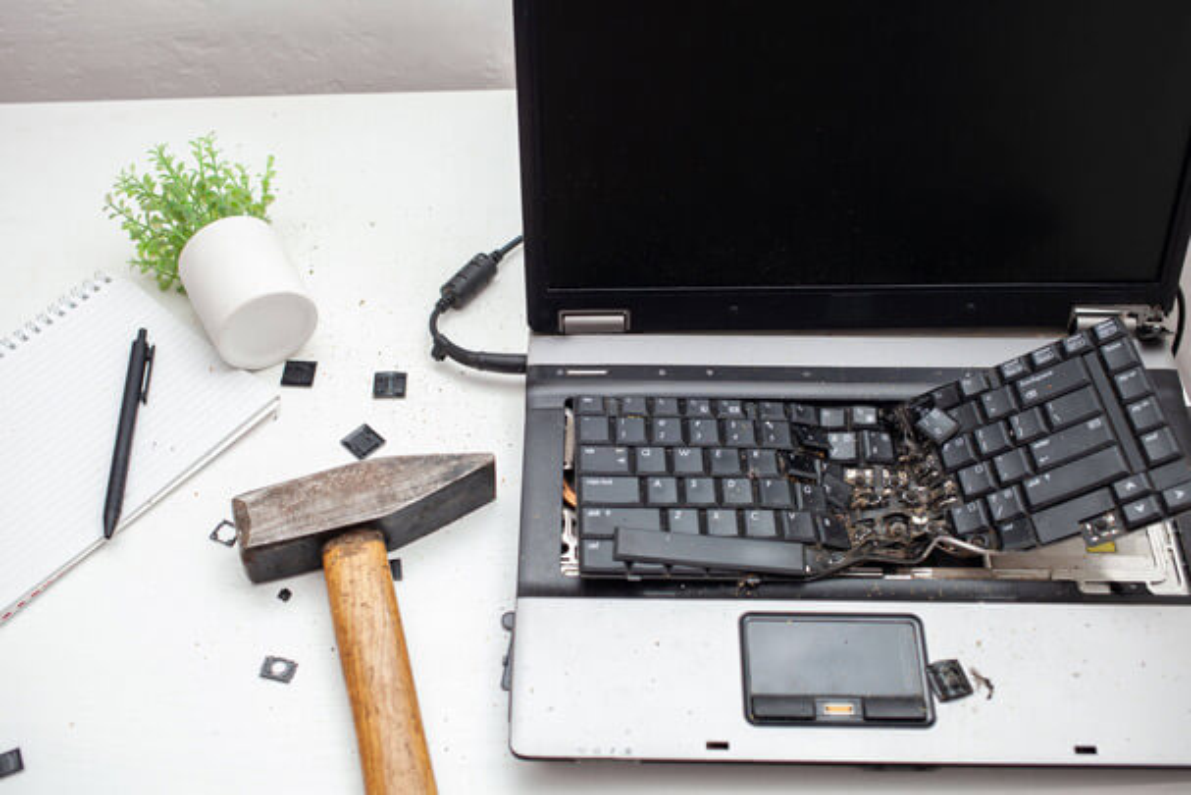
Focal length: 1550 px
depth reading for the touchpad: 69.6 cm
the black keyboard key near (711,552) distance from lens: 70.6 cm
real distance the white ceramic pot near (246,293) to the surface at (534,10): 21.8 cm
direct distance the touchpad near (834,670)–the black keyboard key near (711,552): 7.6 cm
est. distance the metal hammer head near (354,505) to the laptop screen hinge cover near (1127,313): 39.2 cm
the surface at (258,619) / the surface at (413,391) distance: 14.9 cm
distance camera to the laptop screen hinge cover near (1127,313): 77.3 cm
